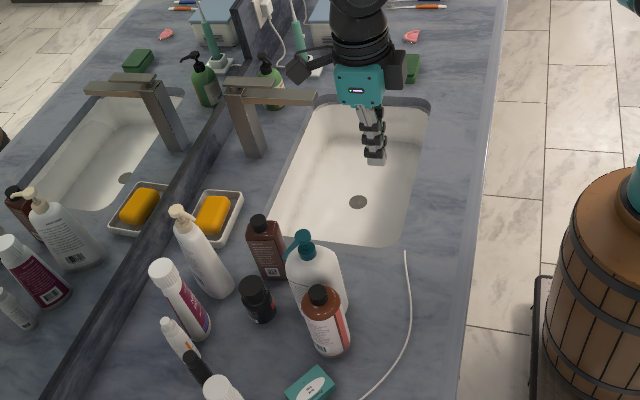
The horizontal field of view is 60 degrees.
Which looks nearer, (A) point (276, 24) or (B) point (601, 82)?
(A) point (276, 24)

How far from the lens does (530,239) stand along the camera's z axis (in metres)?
2.10

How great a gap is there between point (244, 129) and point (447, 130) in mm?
486

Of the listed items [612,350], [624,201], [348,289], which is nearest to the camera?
[348,289]

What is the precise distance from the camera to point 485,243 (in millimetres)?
2124

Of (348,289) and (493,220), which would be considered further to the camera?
(493,220)

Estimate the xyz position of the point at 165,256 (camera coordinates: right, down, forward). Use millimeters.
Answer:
(-339, 124, 1215)

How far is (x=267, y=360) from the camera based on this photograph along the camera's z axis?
3.304 feet

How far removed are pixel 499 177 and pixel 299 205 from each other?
121.3 cm

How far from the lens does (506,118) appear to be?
8.419 feet

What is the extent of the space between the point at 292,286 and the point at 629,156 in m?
1.90

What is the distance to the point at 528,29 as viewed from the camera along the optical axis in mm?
3001

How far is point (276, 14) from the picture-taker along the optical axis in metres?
1.67

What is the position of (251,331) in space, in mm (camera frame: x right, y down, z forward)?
(-130, 250, 1053)

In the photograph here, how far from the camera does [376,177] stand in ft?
4.86

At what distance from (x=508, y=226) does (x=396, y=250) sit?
118.9cm

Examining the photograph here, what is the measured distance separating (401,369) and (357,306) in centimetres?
14.9

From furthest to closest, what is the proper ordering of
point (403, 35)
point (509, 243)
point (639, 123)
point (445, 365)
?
point (639, 123) → point (509, 243) → point (403, 35) → point (445, 365)

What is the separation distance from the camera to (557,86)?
2654 millimetres

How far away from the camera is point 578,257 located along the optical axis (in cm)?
123.0

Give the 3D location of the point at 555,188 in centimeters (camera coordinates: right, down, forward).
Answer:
(95.6, -4.7, 224.5)

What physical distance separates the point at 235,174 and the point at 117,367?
1.701ft

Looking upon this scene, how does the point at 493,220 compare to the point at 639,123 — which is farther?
the point at 639,123
